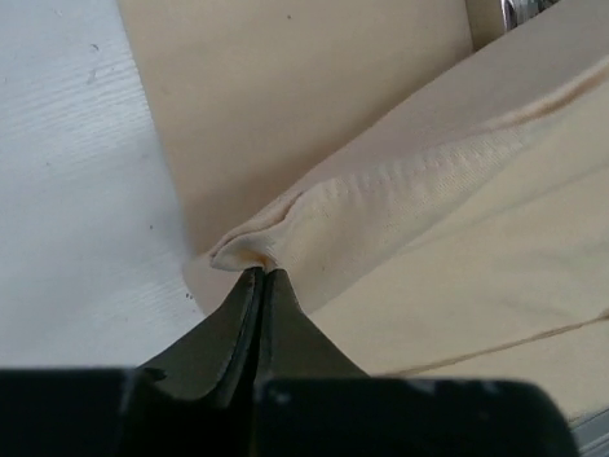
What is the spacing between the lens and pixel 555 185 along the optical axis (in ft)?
1.24

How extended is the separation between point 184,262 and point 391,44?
195 mm

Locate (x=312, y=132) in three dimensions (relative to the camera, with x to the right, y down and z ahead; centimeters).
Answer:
(0.5, -6.2, 33.0)

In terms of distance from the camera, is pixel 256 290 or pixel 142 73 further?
pixel 142 73

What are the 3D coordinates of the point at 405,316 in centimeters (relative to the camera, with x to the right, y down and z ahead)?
(7.3, 6.4, 37.4)

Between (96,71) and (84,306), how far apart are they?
5.63 inches

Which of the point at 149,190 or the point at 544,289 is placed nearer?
the point at 149,190

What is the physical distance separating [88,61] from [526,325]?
36.5 cm

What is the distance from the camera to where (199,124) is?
31.1 centimetres

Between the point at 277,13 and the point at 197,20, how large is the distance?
4.9 cm

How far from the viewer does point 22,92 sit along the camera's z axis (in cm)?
28.2

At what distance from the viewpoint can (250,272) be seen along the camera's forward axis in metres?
0.14

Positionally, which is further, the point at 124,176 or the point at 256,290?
the point at 124,176

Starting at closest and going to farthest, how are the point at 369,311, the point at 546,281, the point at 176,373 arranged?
the point at 176,373 < the point at 369,311 < the point at 546,281

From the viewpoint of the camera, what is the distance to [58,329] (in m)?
0.31

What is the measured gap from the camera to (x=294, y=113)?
1.064ft

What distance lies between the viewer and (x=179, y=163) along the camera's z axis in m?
0.31

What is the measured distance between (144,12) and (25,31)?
0.219 feet

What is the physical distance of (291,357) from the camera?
0.08m

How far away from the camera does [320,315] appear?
0.36 metres

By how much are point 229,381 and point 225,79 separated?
0.871 ft

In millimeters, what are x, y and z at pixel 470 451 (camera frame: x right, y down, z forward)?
(10, 13, 31)

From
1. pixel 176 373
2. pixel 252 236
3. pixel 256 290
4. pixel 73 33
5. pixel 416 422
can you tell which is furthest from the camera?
pixel 73 33
